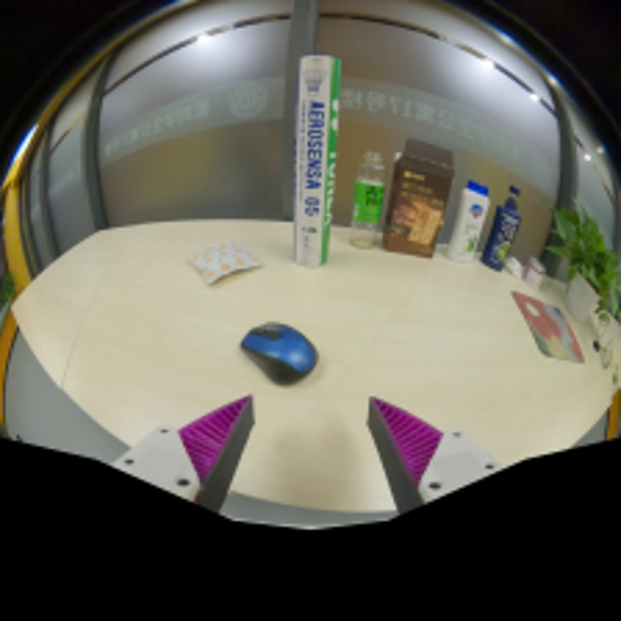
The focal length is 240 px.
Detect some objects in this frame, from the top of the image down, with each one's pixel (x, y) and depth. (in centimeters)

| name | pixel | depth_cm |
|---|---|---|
| brown box | [425, 173] | 37.9 |
| clear plastic bottle | [370, 184] | 41.6 |
| white bottle | [469, 223] | 43.4 |
| dark blue bottle | [497, 248] | 46.0 |
| blister pill pack | [214, 261] | 39.1 |
| blue computer mouse | [281, 353] | 24.3 |

